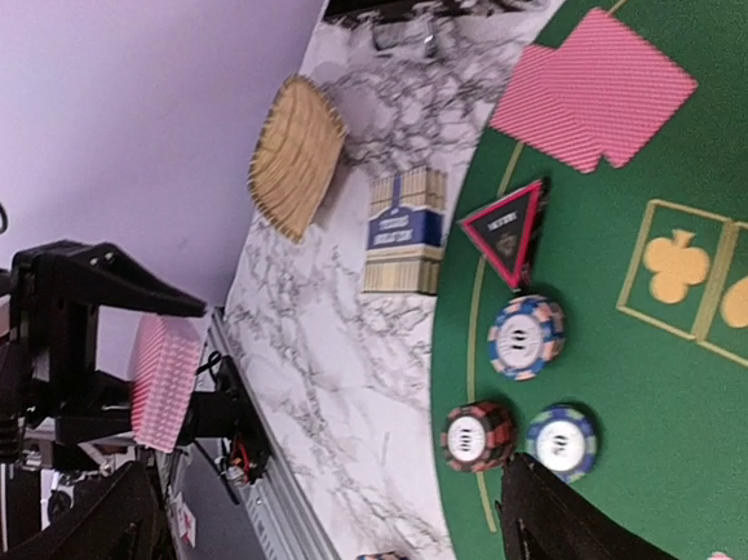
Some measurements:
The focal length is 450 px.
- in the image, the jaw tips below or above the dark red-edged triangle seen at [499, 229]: below
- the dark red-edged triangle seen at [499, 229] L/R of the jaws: right
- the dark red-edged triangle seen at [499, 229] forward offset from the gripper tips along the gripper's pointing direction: 16.7 cm
